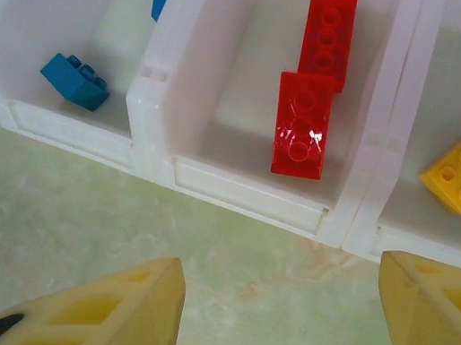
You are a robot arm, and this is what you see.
(1) With sorted(objs, key=lambda o: o.x), would the red rectangular plastic lego brick at [326, 44] appear before or after a detection at the image's centre column?
Solution: After.
(2) If this photo were cut into a left photo and a right photo, which one, right or left, would the red rectangular plastic lego brick at [326, 44] mostly fit into?
Solution: Right.
